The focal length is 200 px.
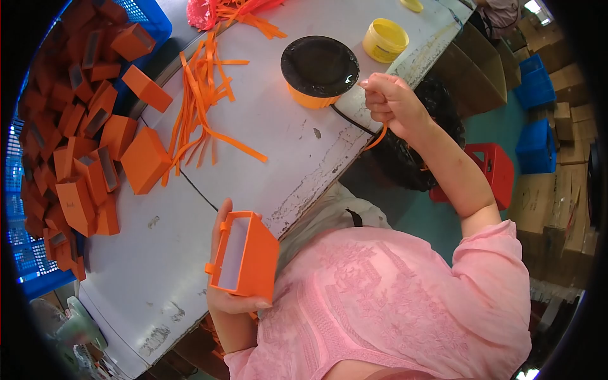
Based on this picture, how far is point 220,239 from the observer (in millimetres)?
199

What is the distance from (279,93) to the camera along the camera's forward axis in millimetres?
316

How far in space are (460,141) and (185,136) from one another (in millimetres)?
1002

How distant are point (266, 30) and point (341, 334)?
0.527 m

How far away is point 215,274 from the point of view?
0.177 metres

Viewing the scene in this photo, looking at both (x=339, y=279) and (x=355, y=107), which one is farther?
(x=355, y=107)

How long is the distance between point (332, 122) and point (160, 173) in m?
0.322

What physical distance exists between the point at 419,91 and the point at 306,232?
809mm

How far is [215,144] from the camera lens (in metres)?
0.304

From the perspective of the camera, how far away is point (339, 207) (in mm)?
442

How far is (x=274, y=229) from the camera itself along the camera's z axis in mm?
311

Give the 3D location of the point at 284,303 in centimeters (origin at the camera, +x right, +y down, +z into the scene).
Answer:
(-3.0, 17.1, 24.2)

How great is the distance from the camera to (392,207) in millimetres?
1116

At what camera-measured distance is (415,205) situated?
1.098 m

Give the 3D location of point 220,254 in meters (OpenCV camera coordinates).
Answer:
(-0.094, 0.077, 0.193)

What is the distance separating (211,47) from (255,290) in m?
0.443

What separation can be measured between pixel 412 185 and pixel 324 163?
526 millimetres

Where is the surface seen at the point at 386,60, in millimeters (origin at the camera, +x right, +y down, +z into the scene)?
(164, -250, 308)

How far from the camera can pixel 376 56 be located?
1.022ft
